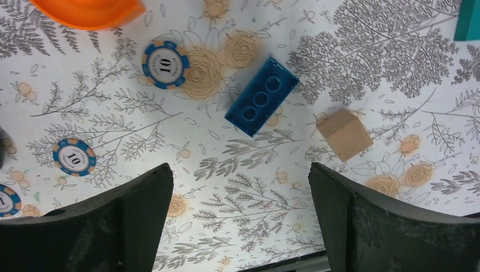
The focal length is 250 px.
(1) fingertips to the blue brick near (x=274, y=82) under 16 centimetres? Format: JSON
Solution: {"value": true}
